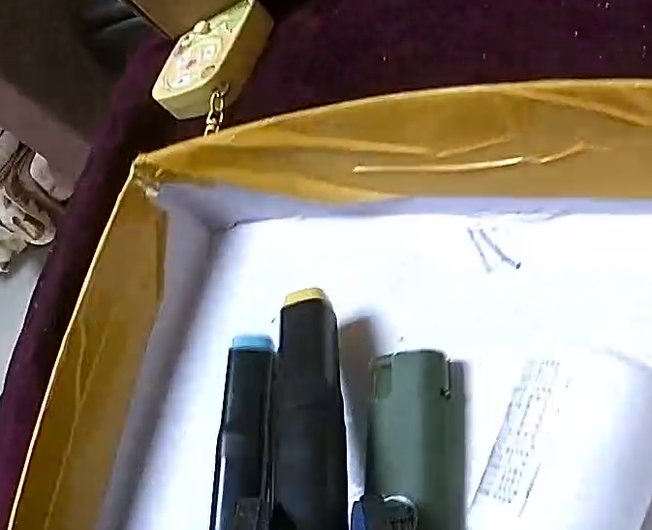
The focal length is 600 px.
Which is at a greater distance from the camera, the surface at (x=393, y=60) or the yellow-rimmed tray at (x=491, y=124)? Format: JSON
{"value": "surface at (x=393, y=60)"}
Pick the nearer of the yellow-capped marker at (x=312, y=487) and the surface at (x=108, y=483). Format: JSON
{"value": "yellow-capped marker at (x=312, y=487)"}
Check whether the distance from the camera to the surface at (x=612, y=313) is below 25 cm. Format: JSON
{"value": true}
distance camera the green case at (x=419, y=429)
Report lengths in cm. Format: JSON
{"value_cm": 12.7}
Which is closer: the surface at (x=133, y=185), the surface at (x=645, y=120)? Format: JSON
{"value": "surface at (x=645, y=120)"}
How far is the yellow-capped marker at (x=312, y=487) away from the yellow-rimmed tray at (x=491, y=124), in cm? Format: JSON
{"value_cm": 9.0}
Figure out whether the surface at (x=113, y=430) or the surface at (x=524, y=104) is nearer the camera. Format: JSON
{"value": "surface at (x=524, y=104)"}
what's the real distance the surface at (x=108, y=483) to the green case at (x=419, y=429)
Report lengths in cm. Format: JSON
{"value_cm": 11.1}
